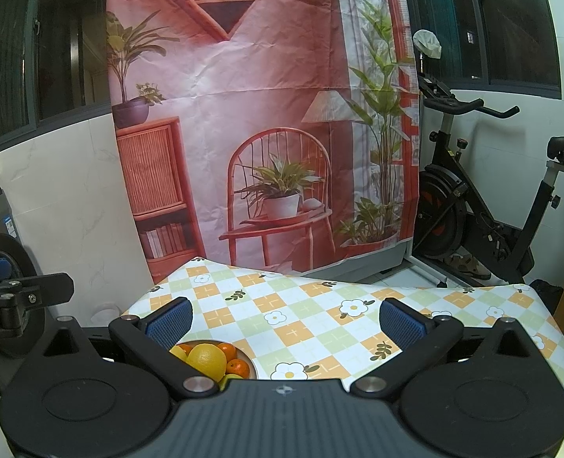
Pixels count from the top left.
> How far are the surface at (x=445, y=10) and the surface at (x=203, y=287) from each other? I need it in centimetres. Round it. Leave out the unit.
213
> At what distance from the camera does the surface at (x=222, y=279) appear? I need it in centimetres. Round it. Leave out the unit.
70
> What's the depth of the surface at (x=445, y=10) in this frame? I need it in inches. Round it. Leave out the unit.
51
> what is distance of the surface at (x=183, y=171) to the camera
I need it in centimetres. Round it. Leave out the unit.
90
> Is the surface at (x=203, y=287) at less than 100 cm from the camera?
yes
